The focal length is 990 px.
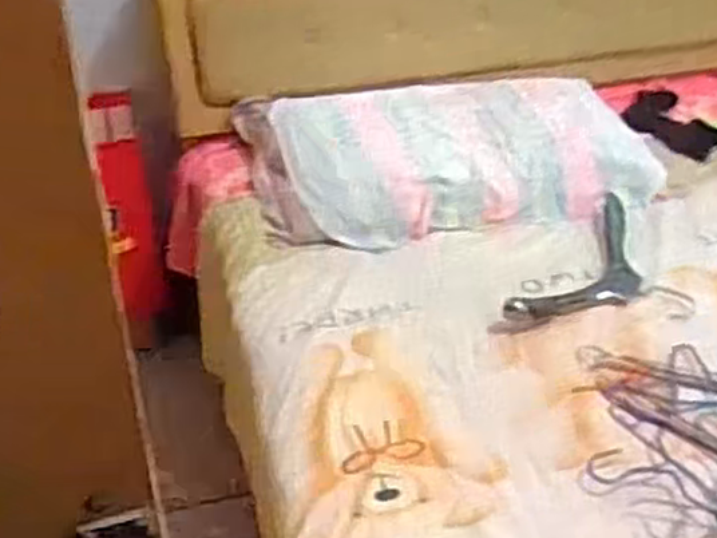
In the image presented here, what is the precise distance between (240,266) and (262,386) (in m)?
0.308

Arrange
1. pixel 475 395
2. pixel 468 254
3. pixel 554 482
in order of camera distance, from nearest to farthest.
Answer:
pixel 554 482
pixel 475 395
pixel 468 254

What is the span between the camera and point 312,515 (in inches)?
48.31

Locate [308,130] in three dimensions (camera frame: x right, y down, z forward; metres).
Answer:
(-0.090, -0.247, 1.770)

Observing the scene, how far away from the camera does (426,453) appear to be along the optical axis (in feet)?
4.234

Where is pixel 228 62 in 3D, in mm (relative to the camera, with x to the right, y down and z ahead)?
(-254, -403, 1938)

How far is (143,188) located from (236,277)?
18.25 inches

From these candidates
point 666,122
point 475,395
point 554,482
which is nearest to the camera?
point 554,482

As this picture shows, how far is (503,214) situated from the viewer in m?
1.713

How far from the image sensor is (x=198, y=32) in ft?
6.242

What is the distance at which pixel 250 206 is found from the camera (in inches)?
69.31

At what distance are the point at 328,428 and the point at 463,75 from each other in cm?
109.6

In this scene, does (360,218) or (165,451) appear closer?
(360,218)

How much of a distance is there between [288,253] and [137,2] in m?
0.608

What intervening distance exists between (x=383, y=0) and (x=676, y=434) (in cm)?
118.5

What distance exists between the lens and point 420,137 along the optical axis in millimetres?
1848

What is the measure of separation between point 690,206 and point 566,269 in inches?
12.67

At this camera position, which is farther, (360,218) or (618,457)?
(360,218)

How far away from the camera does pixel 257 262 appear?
1656 millimetres

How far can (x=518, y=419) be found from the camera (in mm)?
1337

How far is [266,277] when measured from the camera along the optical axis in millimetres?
1611

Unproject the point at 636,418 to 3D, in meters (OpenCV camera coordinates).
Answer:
(0.384, 0.206, 1.356)

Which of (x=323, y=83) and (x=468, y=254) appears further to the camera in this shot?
(x=323, y=83)
